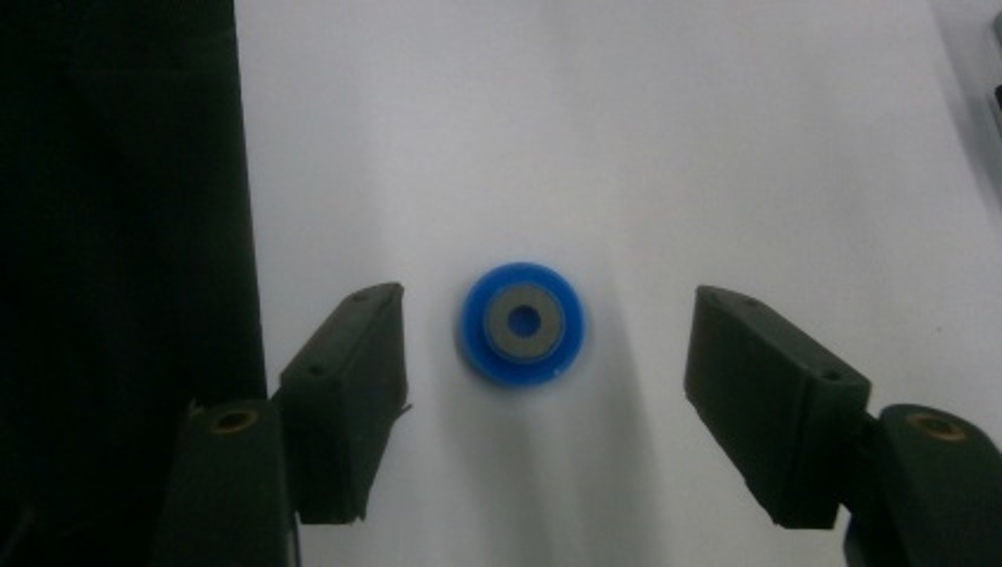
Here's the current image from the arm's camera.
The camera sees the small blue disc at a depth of 0.124 m.
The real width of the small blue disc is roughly 0.029 m.
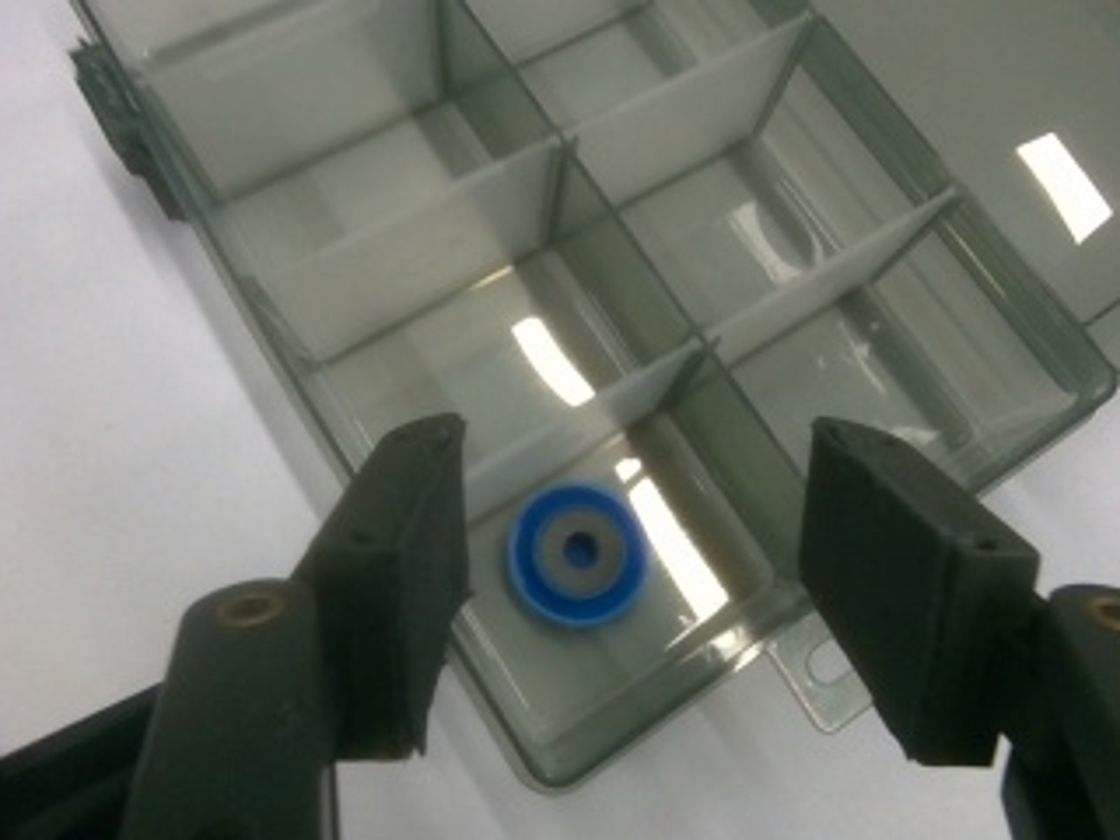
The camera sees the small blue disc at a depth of 0.160 m.
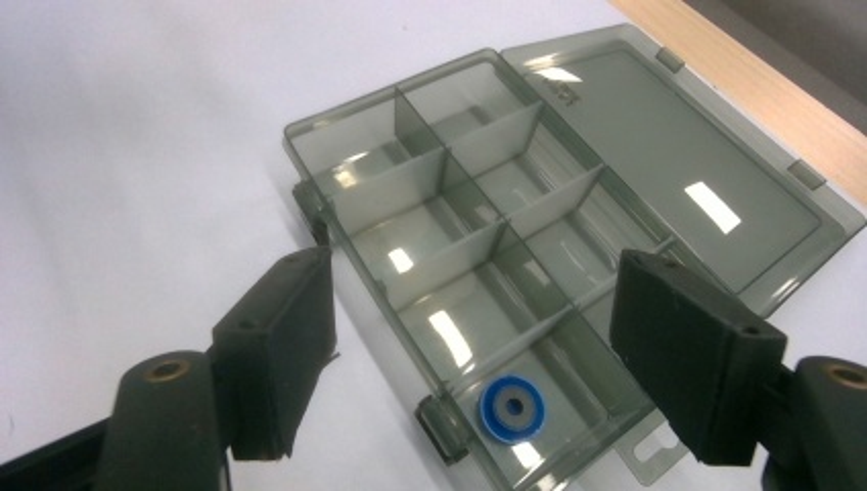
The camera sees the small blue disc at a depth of 0.198 m.
